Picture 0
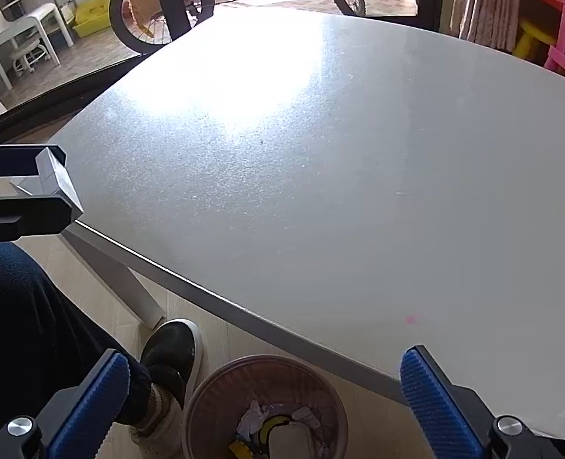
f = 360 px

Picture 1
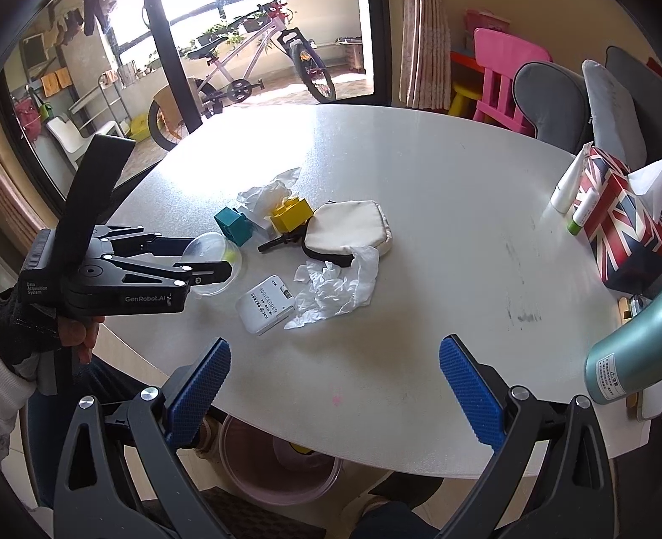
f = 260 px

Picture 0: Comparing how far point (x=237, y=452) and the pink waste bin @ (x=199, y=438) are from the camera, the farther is point (x=237, y=452).
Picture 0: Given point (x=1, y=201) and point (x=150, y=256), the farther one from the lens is point (x=150, y=256).
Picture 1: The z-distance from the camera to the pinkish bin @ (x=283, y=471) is 0.442 meters.
